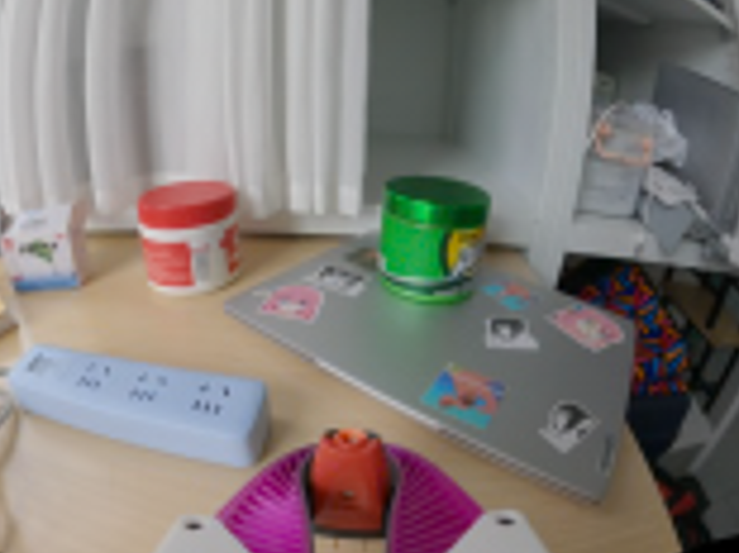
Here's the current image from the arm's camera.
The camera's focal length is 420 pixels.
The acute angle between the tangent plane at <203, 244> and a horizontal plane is 87°.
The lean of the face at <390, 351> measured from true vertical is 90°.
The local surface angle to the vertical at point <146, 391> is 87°.
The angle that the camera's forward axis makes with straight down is 62°.
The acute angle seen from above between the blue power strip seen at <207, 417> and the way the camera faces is 90°.
